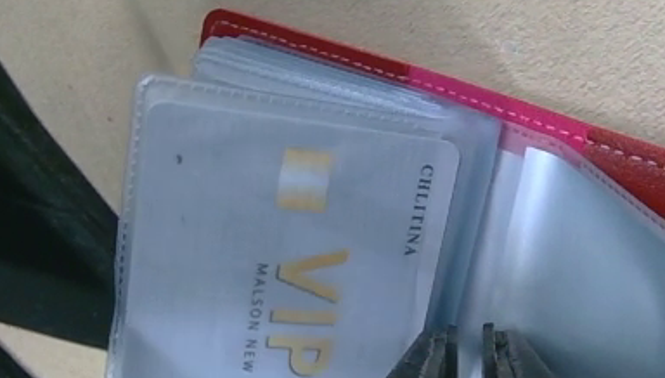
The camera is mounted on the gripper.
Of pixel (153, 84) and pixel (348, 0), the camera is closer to pixel (153, 84).
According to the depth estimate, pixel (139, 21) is 216 mm from the camera.
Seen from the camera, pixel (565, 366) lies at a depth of 137 mm.
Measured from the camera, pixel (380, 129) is 136 mm away.
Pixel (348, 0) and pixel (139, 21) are 73 mm apart.
